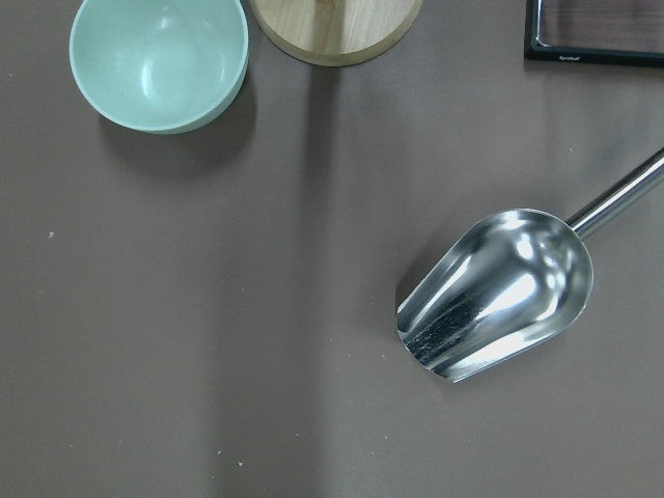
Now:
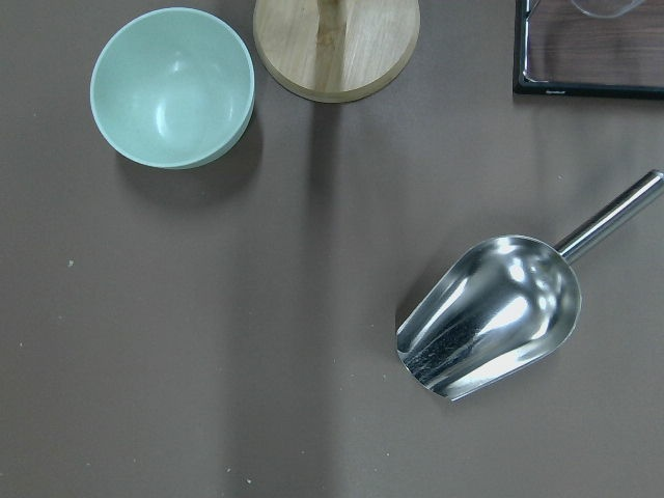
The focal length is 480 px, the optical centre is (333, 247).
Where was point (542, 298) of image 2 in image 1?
[550, 276]
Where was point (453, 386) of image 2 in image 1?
[456, 367]
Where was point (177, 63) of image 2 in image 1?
[165, 20]
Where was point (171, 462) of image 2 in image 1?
[158, 444]
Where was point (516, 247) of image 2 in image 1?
[524, 222]
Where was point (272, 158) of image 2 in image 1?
[266, 124]
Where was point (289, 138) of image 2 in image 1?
[285, 103]
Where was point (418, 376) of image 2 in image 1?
[419, 356]
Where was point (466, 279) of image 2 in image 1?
[471, 256]
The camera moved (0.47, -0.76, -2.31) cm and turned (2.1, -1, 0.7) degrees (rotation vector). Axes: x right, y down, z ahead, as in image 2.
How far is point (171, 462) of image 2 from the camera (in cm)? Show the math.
In image 1: (158, 444)
Lens distortion: small
With the camera's turn undone = (158, 444) rotated by (-2.1, 1, -0.7) degrees = (167, 466)
Disparity in x = 167 - 171 = -4 px, too small to triangulate
Estimated depth ~ 40.7 cm
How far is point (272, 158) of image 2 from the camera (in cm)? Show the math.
In image 1: (266, 124)
Lens distortion: small
With the camera's turn undone = (266, 124) rotated by (-2.1, 1, -0.7) degrees = (274, 144)
Disparity in y = 144 - 158 = -14 px
Pixels from centre = 144 - 247 = -103 px
Depth = (focal length * move down - pixels from centre * move ahead) / disparity = (480 * (-0.76) - (-103) * (-2.31)) / (-14) = (-364.8 - 237.93) / (-14) = -602.73 / (-14) = 43.1 cm
